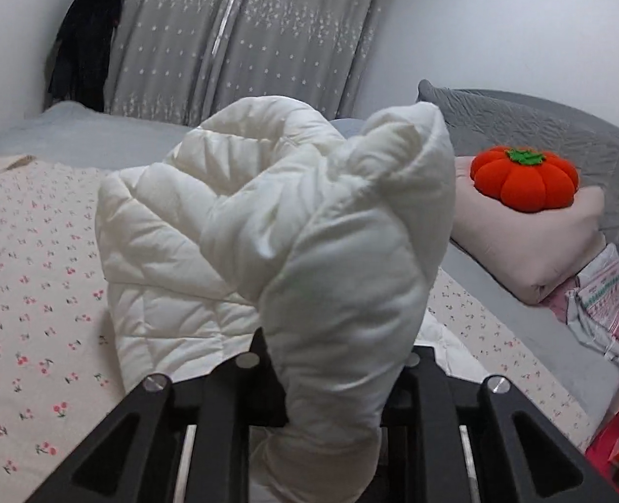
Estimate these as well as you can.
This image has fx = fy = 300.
Depth ordering question: pixel (204, 107) in front of pixel (394, 346) relative to the camera? Reply YES or NO.
NO
Who's closer to the camera, pixel (390, 95) or pixel (213, 453)?
pixel (213, 453)
Answer this for the image: pixel (391, 299) closer to the camera than pixel (495, 81)? Reply YES or NO.
YES
For this image, is pixel (229, 3) less than 80 centimetres away from the camera? Reply YES or NO.
NO
Determine the distance from pixel (495, 81) to pixel (390, 95).
91 centimetres
